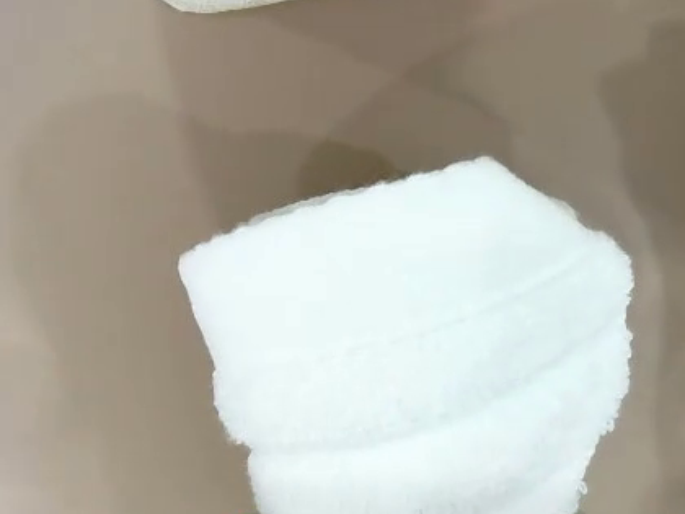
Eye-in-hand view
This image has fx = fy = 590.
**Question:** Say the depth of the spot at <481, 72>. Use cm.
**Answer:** 15

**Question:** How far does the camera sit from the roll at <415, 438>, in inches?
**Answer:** 3

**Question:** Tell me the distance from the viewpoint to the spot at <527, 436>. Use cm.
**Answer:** 9

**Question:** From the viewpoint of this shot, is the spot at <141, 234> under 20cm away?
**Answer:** yes

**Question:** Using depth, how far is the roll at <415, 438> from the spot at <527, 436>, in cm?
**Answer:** 2

